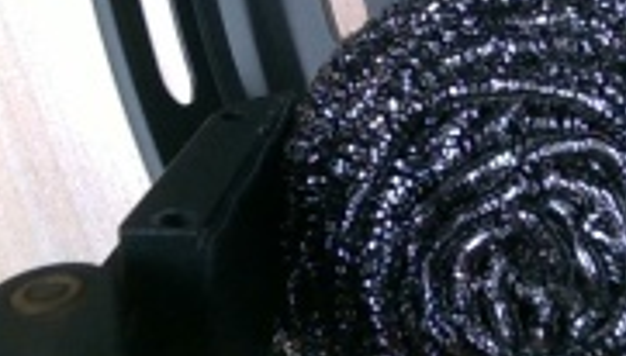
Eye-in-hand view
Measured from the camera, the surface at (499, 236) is 66 mm away.
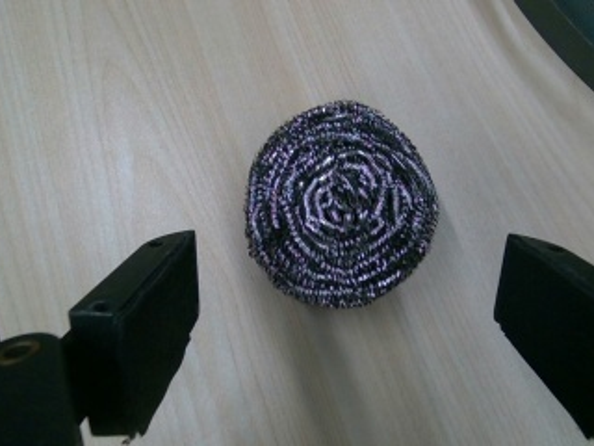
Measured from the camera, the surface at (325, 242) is 115 mm away.
